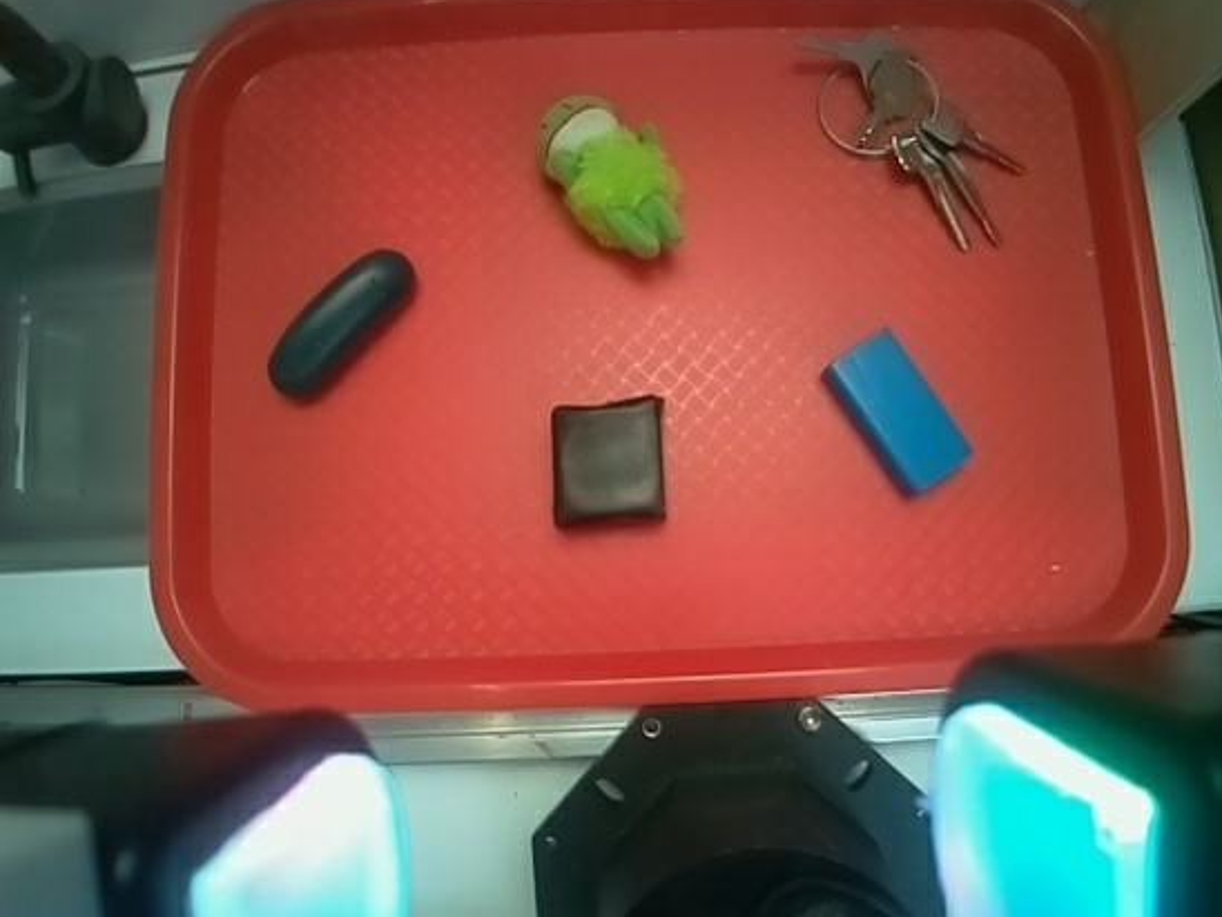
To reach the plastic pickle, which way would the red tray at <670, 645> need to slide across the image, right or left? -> Left.
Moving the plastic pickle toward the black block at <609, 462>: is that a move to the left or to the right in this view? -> Right.
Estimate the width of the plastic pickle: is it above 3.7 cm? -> No.
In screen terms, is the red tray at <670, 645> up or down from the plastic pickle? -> Down.
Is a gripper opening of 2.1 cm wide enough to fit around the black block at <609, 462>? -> No.
